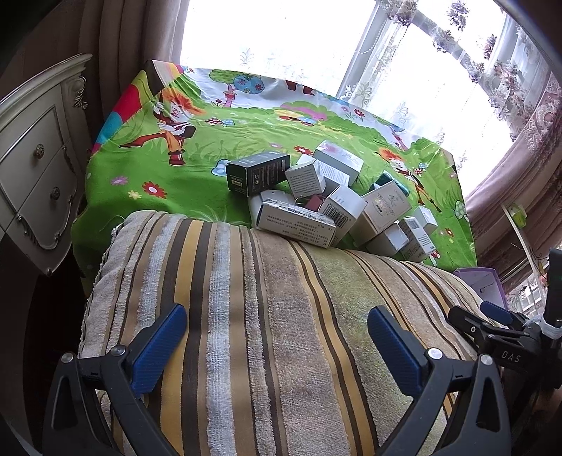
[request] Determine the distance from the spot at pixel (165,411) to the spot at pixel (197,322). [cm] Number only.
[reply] 5.3
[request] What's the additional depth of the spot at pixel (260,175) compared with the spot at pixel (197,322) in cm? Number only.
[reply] 15.0
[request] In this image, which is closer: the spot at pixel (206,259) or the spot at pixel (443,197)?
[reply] spot at pixel (206,259)
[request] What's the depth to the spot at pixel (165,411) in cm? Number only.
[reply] 6.4
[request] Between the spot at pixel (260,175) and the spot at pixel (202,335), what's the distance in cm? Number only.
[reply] 20.4
